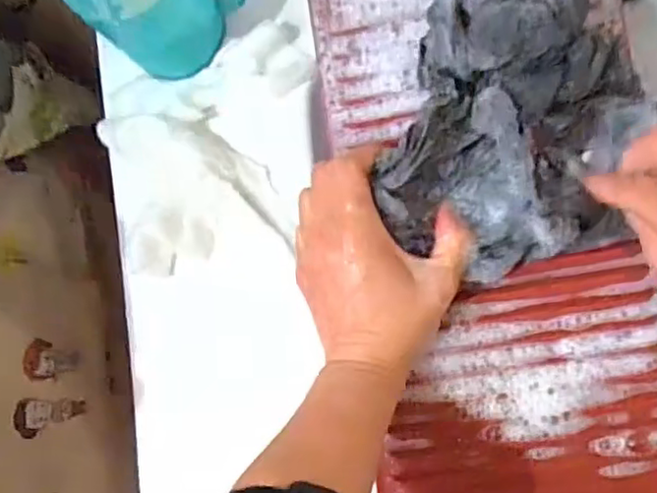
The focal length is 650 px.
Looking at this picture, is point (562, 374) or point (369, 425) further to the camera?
point (562, 374)

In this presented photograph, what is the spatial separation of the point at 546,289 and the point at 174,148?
277 millimetres

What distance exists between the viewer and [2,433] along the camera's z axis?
0.491 metres

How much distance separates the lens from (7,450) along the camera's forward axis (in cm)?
49.2

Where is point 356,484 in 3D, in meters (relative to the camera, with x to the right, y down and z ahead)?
(0.015, 0.124, 0.323)

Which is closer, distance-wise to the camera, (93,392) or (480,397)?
(480,397)

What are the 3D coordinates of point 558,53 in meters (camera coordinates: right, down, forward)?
(0.131, -0.108, 0.374)

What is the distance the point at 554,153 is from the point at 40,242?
0.421 meters

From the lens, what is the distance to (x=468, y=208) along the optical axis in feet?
1.308

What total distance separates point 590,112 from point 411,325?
0.167m

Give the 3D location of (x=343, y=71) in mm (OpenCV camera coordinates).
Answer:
(12, -116, 453)

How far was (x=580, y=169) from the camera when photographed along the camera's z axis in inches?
15.70

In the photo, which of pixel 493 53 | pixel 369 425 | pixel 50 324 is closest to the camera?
pixel 369 425

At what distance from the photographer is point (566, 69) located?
374mm

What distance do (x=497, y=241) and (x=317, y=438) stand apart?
6.08 inches

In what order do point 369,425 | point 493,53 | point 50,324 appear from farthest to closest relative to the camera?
1. point 50,324
2. point 493,53
3. point 369,425

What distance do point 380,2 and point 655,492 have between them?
36.5cm

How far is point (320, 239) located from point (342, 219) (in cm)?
1.8

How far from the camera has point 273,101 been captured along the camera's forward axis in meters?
0.501

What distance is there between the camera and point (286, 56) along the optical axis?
506mm

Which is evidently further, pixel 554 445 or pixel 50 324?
pixel 50 324

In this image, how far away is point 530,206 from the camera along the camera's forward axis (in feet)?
1.221

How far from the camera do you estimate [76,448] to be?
22.30 inches
